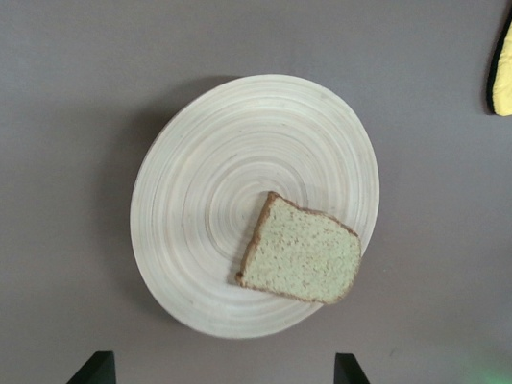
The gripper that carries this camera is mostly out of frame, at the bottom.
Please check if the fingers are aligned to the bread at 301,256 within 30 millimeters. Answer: No
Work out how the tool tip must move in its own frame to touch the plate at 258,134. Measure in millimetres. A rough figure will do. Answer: right: 22; up: 149; forward: 255
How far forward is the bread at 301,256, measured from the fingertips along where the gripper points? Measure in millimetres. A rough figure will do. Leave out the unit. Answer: 294
